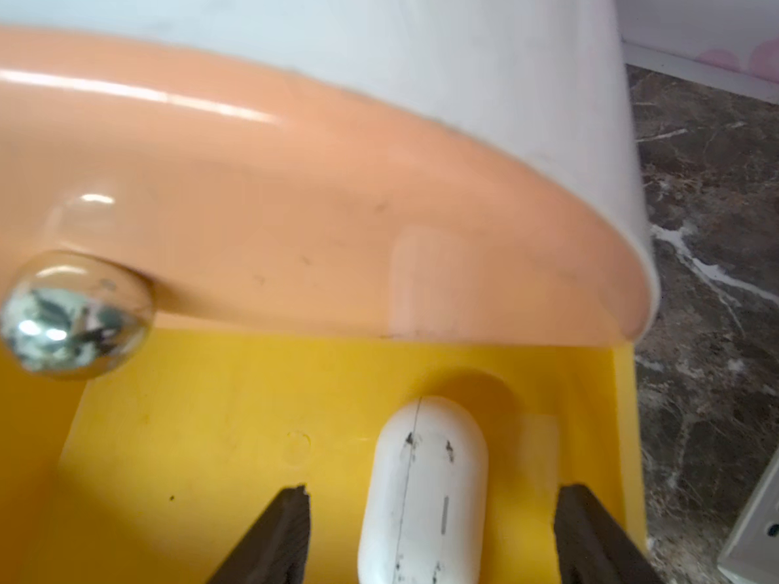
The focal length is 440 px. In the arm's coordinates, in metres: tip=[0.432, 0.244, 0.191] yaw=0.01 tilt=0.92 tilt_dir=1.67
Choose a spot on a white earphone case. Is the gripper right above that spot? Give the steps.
White earphone case: at (421, 515)
Where the gripper would land: (445, 506)
Offset right in the picture ~ -0.008 m
Offset up in the picture ~ -0.002 m
Picture right, in the arm's axes = (cos(yaw), sin(yaw)) = (cos(0.01), sin(0.01)) = (1.000, 0.010)
Picture up, in the arm's axes = (-sin(yaw), cos(yaw)) = (-0.010, 1.000)
Move = offset right * picture right + offset up * picture up = -0.008 * (1.000, 0.010) + (-0.002) * (-0.010, 1.000) = (-0.008, -0.002) m
Goal = tip + move = (0.432, 0.244) + (-0.008, -0.002) = (0.424, 0.242) m
Length of the move = sqrt((-0.008)**2 + (-0.002)**2) = 0.008 m
Lined up (within 0.02 m)? 0.008 < 0.02, so yes
